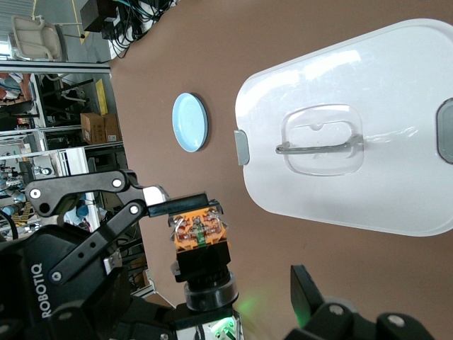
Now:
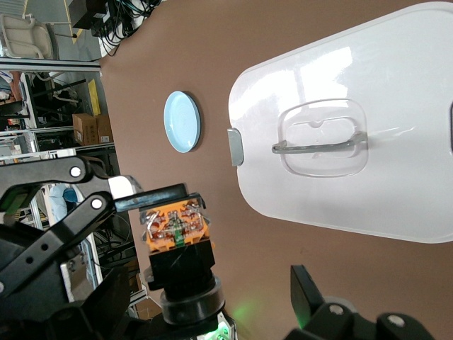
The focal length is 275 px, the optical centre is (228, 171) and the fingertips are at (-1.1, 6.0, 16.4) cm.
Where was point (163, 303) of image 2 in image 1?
[187, 293]
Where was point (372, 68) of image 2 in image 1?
[367, 76]
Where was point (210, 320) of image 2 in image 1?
[226, 307]
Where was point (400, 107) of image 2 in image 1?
[392, 112]
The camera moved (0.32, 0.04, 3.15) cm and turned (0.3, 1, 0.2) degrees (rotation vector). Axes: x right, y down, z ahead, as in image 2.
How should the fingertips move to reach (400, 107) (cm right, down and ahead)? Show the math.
In image 1: (392, 112)
Lens distortion: small
Corrected for the turn = (392, 112) rotated by (-0.3, -1, -0.2) degrees = (385, 114)
Shift in x = 385 − 400 = -15 px
Pixels from centre = 385 − 228 = 157 px
Depth = (focal length × move right − pixels from centre × move ahead) ÷ shift = (275 × 0.32 − 157 × 3.15) ÷ (-15) = (88 − 494.55) ÷ (-15) = -406.55 ÷ (-15) = 27.1 cm
Right of the camera ≈ 17.2 cm
Down from the camera ≈ -6.4 cm
From the fingertips = (right, down, depth) − fingertips = (17.2, -6.4, 27.1) − (-1.1, 6.0, 16.4) = (18.3, -12.4, 10.7) cm
Between the fingers? no
